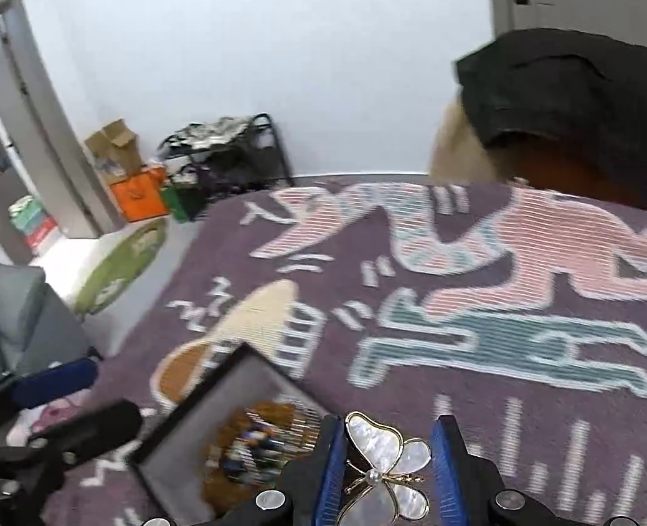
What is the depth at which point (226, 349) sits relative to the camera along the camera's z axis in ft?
1.05

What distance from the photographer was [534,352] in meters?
0.24

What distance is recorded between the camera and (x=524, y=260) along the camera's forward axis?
0.30 metres

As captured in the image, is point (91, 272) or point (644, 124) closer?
point (644, 124)

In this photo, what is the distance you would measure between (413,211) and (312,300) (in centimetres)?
13.4

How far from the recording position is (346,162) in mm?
1816

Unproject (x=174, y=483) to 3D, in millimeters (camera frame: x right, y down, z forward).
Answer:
(-109, 143, 218)

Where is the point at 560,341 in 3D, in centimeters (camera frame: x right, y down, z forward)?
(17.1, 5.2, 23.5)

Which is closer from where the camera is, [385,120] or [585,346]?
[585,346]

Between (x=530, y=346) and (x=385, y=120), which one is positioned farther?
(x=385, y=120)

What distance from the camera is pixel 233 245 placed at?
43.1 centimetres

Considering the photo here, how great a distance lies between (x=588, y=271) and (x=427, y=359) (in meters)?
0.17

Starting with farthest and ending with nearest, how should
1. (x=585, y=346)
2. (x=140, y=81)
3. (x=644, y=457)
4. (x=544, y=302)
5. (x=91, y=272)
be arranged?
(x=91, y=272) > (x=140, y=81) > (x=544, y=302) > (x=585, y=346) > (x=644, y=457)

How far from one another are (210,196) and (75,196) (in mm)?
1261

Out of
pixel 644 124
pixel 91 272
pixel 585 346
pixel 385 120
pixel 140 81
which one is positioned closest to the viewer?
pixel 585 346

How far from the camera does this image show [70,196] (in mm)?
2342

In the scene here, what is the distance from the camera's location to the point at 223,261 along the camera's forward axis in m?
0.42

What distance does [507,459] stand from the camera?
0.19 m

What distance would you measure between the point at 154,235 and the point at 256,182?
0.84 metres

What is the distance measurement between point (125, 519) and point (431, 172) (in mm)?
576

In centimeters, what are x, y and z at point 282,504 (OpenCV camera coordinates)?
(-1.0, 5.0, 6.9)

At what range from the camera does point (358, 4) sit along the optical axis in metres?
1.27

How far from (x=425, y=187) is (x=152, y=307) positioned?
1.014 feet
